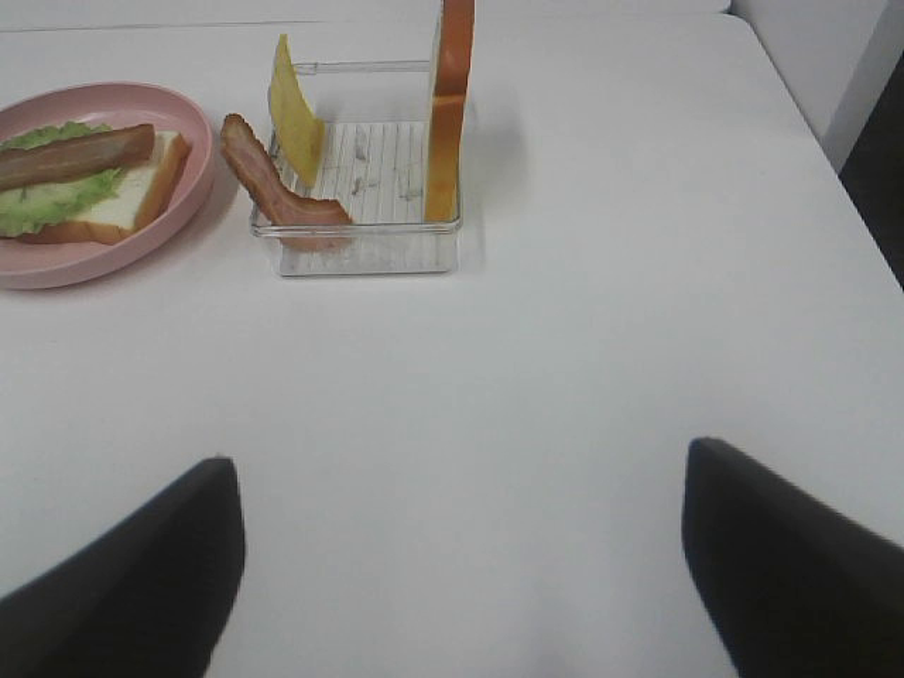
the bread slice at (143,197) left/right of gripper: Left
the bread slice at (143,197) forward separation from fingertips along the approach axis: 39 cm
